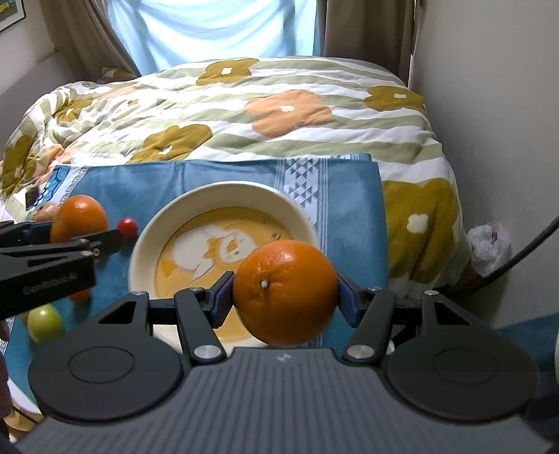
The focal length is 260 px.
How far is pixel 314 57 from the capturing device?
106.0 centimetres

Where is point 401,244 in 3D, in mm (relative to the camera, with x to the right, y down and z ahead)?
(245, 58, 495)

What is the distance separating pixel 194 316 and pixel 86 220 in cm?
13.4

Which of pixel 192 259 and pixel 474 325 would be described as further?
pixel 192 259

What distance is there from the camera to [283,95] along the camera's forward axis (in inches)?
33.92

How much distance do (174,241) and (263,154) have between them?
0.458 metres

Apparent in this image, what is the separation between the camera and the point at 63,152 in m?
0.832

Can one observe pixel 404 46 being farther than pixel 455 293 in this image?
Yes

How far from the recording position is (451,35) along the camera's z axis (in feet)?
2.148

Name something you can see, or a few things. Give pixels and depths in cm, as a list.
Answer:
- cream yellow-centred ceramic bowl (147, 241): 27.0 cm

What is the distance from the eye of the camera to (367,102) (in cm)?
81.9

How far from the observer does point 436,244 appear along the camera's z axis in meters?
0.494

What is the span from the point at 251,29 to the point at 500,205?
4.886 ft

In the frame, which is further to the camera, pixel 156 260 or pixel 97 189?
pixel 97 189

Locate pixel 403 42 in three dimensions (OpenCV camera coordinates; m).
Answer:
(0.606, -0.878, 0.993)

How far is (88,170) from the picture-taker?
416mm

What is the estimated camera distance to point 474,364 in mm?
42

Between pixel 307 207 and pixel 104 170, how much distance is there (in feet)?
1.262
